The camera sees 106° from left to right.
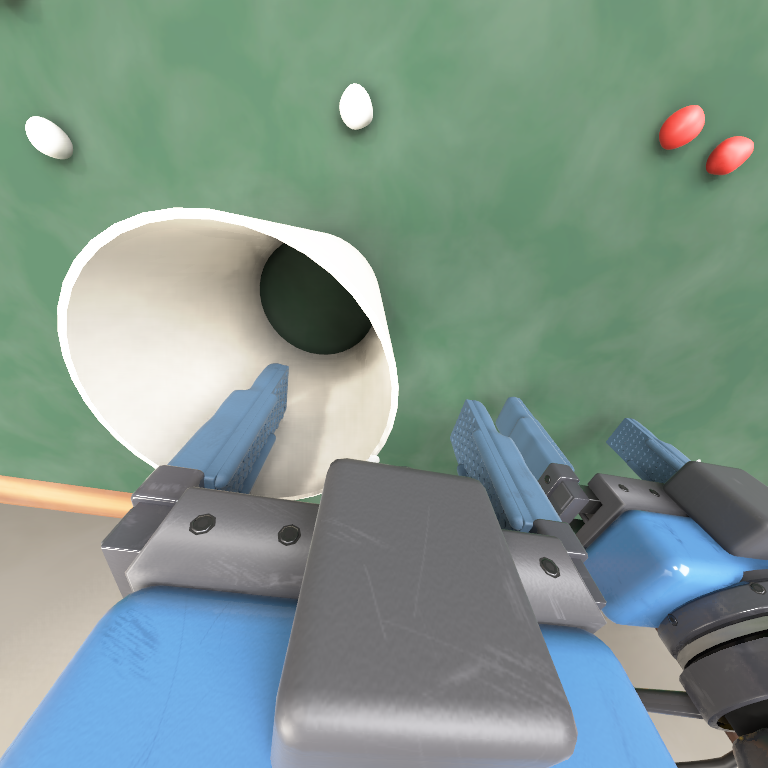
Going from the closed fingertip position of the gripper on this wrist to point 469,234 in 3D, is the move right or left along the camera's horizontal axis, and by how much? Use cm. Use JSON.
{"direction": "right", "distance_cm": 6.1}

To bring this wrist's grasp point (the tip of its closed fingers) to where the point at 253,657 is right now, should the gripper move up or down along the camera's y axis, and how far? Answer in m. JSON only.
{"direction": "down", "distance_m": 0.031}

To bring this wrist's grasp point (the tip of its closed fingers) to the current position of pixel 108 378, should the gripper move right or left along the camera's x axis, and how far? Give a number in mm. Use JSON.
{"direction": "left", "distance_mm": 92}

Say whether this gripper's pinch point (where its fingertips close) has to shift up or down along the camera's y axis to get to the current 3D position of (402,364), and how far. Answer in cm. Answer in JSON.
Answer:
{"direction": "up", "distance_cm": 2.7}

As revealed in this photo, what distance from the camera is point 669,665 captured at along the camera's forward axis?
4.294ft

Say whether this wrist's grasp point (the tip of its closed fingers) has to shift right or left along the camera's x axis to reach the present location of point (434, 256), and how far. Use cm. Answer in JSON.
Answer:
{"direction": "right", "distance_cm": 3.9}

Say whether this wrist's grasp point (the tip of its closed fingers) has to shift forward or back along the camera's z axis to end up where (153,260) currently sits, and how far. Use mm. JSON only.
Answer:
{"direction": "back", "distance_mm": 62}

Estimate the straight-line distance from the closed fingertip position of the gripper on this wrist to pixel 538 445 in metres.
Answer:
0.10

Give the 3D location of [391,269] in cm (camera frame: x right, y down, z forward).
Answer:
(0.5, -7.9, 19.9)

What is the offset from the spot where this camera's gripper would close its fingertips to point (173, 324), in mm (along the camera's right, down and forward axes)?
(-89, -37, -31)

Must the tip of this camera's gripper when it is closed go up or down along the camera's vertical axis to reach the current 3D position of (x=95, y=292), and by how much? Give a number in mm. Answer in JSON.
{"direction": "up", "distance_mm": 38}

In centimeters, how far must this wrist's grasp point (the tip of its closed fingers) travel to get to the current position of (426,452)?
14.2

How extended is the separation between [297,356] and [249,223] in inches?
6.03

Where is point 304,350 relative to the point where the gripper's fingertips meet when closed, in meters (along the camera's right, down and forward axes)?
(-0.058, -0.038, 0.070)

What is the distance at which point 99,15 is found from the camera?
14.2cm

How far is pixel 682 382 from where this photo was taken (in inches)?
9.53

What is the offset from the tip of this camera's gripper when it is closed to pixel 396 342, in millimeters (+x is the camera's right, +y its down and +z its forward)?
(15, -44, 67)

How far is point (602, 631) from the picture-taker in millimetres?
1374

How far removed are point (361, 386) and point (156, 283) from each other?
98 mm

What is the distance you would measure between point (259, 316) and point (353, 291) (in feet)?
0.51
